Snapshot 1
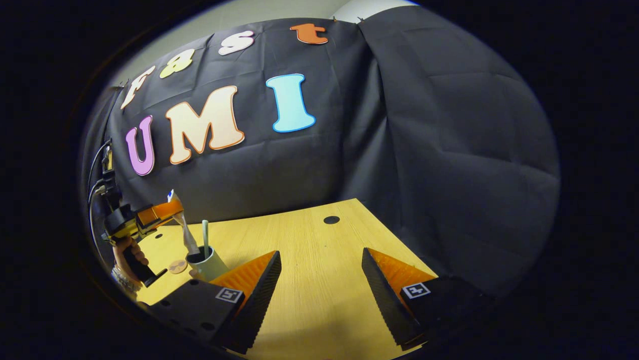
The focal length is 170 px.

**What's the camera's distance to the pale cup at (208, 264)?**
22.1 cm

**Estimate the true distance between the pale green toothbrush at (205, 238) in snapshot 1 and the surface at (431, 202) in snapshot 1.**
74.2 cm

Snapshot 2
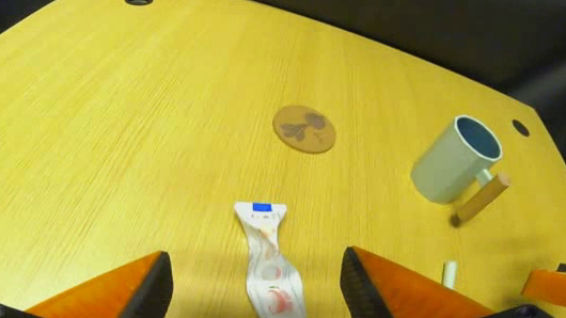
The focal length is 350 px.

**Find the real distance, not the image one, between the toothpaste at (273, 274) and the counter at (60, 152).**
23.4 cm

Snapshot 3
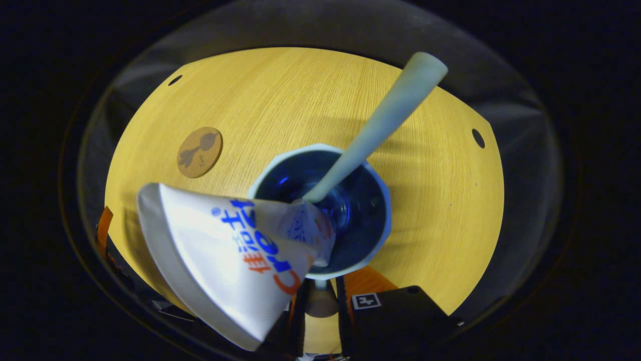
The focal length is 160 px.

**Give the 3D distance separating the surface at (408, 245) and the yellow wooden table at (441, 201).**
9.0 cm

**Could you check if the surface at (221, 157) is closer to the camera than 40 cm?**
Yep

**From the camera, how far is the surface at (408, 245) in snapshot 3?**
17.2 cm

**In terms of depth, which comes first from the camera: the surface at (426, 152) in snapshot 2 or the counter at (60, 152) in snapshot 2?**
The counter at (60, 152) in snapshot 2

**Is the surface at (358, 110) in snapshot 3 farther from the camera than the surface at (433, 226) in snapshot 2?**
Nope

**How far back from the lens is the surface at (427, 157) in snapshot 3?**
20.1 cm

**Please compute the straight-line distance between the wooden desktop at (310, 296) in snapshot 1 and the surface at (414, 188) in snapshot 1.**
60.0 cm

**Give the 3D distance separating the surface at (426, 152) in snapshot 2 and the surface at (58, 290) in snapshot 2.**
40.6 cm

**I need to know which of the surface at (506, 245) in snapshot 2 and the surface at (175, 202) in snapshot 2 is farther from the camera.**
The surface at (506, 245) in snapshot 2

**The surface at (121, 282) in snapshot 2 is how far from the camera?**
11.4 cm

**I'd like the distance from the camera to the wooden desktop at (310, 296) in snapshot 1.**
21.9 cm

